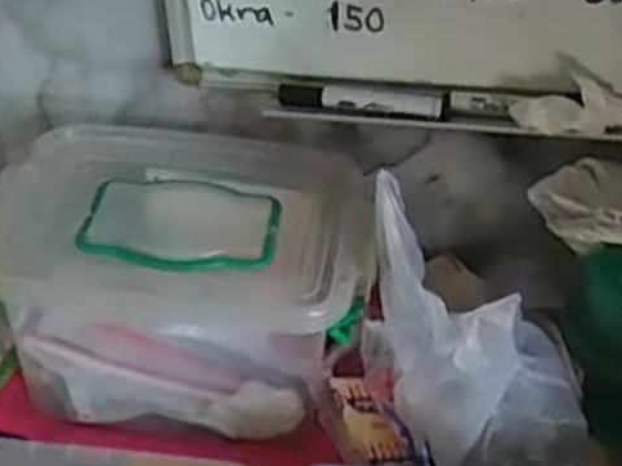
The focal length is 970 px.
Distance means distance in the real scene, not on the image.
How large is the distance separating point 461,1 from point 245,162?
0.740ft

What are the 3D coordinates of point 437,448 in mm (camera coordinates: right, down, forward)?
(93, 158, 713)

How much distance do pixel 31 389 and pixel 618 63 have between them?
0.530 m

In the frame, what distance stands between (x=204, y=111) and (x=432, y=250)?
25.3 centimetres

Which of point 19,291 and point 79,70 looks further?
point 79,70

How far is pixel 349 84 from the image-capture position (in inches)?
30.53

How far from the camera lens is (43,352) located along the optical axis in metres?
0.748

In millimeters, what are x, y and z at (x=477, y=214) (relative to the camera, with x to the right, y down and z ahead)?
(159, -18, 924)

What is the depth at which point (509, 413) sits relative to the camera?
0.722 metres

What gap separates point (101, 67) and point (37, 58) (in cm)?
5.6

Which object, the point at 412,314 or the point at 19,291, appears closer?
the point at 412,314

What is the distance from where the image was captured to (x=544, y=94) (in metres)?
0.747

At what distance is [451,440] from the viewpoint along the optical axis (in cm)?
71.0

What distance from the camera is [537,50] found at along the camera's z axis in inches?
29.67

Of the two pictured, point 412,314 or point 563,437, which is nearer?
point 412,314

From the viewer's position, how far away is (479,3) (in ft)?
2.394

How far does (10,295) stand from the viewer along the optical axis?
724mm

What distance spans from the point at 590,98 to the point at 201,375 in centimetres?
36.4

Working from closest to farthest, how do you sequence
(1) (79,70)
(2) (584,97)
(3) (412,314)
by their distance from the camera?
(3) (412,314), (2) (584,97), (1) (79,70)

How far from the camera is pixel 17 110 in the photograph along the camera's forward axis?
88.4 cm

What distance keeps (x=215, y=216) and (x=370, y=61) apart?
6.95 inches

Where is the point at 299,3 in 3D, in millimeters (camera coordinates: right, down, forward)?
(-9, -179, 754)

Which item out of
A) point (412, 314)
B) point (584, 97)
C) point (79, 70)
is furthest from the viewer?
point (79, 70)
